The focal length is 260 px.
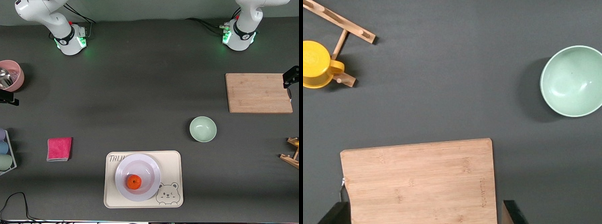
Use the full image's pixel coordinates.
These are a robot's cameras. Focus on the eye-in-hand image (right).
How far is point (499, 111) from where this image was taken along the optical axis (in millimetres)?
558

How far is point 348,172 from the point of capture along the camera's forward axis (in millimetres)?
559

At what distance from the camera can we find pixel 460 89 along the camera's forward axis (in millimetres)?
553

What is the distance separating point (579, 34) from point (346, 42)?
48.2cm

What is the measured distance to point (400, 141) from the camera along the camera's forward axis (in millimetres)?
564

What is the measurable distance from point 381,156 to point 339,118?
0.124 meters

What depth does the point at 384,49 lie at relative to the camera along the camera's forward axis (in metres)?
0.543

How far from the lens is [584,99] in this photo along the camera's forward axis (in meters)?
0.531

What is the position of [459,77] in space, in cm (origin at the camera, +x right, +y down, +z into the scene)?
(1.4, -7.2, 55.1)

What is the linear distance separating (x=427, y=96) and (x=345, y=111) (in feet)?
0.605

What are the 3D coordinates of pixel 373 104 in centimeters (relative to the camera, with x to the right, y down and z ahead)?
(-17.0, -1.7, 55.6)

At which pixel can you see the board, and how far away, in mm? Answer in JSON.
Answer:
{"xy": [421, 194], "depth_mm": 565}

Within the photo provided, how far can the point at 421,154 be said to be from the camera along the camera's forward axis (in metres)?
0.554

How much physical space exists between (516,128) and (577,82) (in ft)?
0.507

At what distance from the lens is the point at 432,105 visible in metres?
0.557

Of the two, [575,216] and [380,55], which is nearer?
[380,55]

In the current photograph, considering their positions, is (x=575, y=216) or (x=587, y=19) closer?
(x=587, y=19)

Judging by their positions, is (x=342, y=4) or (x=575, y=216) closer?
(x=342, y=4)
